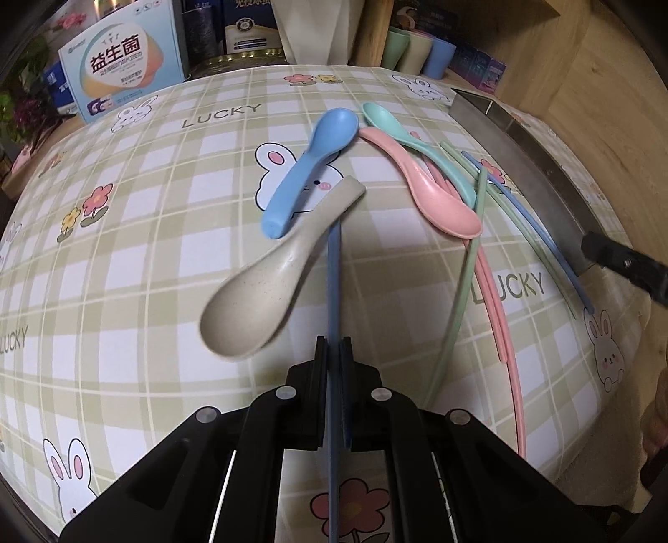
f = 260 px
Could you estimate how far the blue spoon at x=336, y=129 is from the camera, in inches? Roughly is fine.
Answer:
I'd say 8 inches.
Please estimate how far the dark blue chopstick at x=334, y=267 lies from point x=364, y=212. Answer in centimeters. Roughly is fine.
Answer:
5 centimeters
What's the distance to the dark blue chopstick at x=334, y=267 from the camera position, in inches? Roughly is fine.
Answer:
I'd say 6 inches.
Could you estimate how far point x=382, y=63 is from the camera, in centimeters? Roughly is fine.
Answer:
Around 36 centimeters.
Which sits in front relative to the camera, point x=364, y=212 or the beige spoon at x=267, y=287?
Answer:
Going with the beige spoon at x=267, y=287.
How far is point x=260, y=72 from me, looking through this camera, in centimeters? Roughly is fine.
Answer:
Maybe 29 centimeters.
